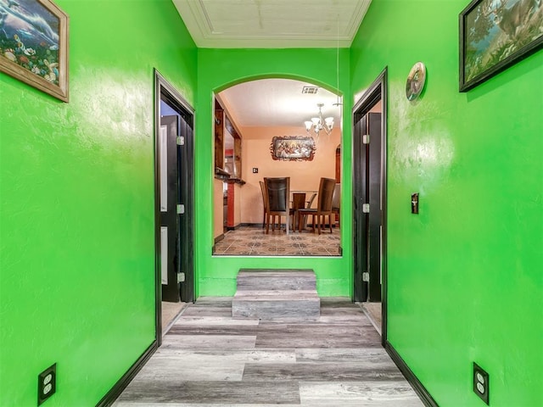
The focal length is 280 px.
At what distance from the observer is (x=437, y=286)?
4.45 ft

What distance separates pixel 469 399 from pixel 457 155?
0.98 m

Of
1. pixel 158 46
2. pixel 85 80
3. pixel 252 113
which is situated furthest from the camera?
pixel 252 113

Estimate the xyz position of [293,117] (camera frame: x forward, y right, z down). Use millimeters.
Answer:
(6066, 481, -1841)

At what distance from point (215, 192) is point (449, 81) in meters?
3.59

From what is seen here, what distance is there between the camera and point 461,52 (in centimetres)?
115

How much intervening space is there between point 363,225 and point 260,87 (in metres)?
2.79

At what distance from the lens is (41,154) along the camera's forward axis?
104 cm

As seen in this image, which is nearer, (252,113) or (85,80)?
(85,80)

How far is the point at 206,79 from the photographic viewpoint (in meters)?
2.99

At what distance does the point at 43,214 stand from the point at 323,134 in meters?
6.57

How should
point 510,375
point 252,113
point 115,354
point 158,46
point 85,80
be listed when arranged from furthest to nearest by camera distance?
1. point 252,113
2. point 158,46
3. point 115,354
4. point 85,80
5. point 510,375

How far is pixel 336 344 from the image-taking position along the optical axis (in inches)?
80.5

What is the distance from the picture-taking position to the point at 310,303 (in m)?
2.51

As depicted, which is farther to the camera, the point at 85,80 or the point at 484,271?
the point at 85,80

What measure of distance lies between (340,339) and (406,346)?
554 millimetres

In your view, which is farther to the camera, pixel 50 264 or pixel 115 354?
pixel 115 354

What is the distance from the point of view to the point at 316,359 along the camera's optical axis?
1.86 m

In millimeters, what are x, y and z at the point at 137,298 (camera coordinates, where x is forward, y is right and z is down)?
(1753, -825, 590)

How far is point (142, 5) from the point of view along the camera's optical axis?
175 cm

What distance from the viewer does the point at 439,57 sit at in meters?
1.33

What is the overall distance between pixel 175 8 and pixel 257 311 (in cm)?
264

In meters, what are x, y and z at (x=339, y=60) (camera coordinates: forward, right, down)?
(2.96, 0.71, -1.49)
